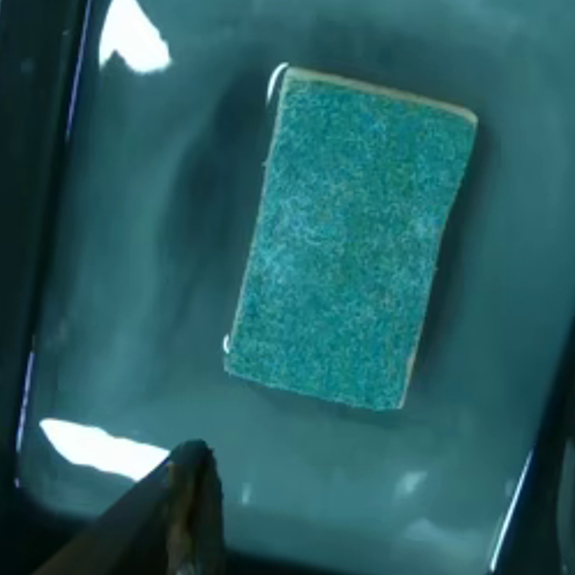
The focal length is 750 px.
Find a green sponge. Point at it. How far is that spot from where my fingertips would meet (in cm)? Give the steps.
Where the fingertips would meet: at (385, 481), depth ≈ 9.5 cm
Green sponge: at (372, 144), depth ≈ 20.4 cm
Ahead = object depth - fingertip depth = 20.4 - 9.5 = 10.9 cm
Right of the fingertips ≈ -0.4 cm
Down from the fingertips ≈ -5.3 cm
Straight-line distance = √(ahead² + right² + down²) = √(10.9² + (-0.4)² + (-5.3)²) = 12.1 cm
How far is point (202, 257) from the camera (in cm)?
23.9
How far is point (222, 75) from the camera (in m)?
0.228
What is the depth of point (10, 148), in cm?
20.6
